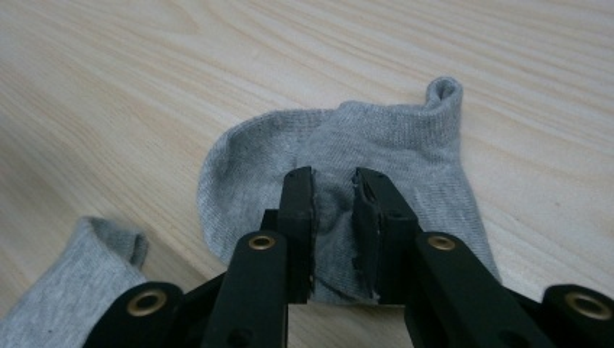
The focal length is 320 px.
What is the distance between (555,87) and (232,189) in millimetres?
143

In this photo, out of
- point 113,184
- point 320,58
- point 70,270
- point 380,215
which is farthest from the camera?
point 320,58

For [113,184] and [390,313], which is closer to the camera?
[390,313]

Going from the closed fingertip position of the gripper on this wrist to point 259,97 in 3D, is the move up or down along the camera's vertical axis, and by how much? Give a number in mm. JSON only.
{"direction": "up", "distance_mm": 42}

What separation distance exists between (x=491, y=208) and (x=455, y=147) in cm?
2.7

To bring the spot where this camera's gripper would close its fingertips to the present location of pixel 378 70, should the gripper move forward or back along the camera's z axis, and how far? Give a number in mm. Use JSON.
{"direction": "forward", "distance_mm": 36}

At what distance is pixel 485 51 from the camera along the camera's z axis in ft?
0.48

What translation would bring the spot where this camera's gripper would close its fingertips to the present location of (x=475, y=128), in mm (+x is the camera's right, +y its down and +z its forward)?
(62, -25, 18)

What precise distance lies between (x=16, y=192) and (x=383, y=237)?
15.9 cm

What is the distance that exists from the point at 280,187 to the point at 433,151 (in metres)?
0.06

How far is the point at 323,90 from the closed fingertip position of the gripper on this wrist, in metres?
0.06

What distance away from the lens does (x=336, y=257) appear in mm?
84

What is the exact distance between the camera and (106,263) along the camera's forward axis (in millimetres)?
94

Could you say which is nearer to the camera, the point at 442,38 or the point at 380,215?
the point at 380,215

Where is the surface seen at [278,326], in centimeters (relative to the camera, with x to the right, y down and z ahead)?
(-0.4, 2.3, 4.7)

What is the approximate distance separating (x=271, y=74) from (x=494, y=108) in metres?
0.10

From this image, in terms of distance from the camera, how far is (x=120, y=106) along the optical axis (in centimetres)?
15.4

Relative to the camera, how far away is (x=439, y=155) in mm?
112

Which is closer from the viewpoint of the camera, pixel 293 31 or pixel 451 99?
pixel 451 99

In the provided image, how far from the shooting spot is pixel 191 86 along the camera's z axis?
0.15 meters

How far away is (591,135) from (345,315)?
0.12 m

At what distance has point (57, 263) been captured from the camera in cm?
9.9

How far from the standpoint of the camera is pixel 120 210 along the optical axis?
12.9 cm

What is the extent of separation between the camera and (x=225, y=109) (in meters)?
0.15

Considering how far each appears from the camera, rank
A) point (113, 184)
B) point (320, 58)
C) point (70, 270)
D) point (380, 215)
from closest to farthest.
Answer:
1. point (380, 215)
2. point (70, 270)
3. point (113, 184)
4. point (320, 58)

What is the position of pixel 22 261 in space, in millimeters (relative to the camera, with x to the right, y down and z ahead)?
(-112, 35, 123)

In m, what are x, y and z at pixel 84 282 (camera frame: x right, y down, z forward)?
(-0.066, 0.032, 0.094)
